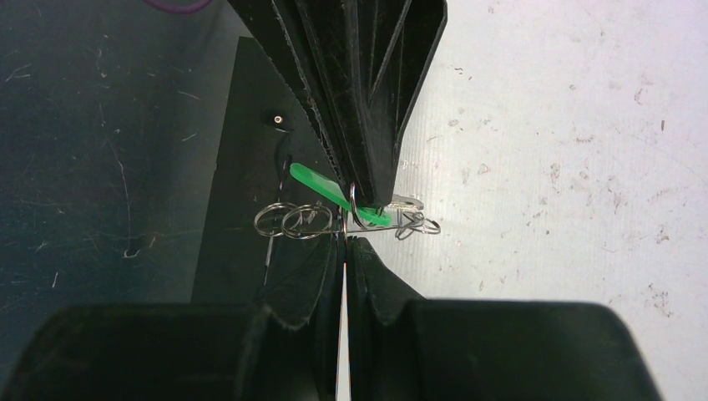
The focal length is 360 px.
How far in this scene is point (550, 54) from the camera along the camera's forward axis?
1.328 ft

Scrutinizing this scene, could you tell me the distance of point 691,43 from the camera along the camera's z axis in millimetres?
413

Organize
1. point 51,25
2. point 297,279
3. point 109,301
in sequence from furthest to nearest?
point 51,25 → point 109,301 → point 297,279

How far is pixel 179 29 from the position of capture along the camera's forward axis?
1.282ft

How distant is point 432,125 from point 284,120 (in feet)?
0.517

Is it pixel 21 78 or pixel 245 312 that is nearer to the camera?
pixel 245 312

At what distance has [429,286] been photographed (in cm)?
37.0

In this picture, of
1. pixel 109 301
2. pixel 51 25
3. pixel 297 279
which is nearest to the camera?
pixel 297 279

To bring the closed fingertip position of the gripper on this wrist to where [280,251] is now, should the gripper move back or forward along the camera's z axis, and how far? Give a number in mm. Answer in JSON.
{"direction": "forward", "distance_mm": 218}

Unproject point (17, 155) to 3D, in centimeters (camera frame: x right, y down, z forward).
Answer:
(-34.4, -4.6, 36.9)

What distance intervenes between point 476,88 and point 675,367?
356 millimetres

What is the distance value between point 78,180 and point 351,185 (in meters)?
0.370

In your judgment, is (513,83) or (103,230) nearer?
(103,230)

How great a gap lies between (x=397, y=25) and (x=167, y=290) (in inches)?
13.71

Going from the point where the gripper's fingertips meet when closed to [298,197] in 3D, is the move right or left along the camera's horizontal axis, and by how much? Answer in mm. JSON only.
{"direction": "left", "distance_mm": 51}

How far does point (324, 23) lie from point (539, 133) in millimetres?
366

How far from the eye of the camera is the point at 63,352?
0.097 ft

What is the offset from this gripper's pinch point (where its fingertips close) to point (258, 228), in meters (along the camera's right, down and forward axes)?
(-0.091, 0.011, 0.218)

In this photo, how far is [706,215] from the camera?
1.283 ft

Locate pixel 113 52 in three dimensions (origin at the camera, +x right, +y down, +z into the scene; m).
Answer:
(-0.256, -0.159, 0.385)

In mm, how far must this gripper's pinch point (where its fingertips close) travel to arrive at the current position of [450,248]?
251

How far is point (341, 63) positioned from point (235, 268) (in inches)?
11.98

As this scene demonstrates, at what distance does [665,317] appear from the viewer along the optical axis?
0.376m

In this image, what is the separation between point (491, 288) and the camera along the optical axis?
0.372 m

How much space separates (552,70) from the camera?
403 millimetres

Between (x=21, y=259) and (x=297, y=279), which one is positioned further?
(x=21, y=259)

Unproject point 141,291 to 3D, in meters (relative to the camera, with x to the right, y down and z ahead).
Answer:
(-0.209, 0.092, 0.358)
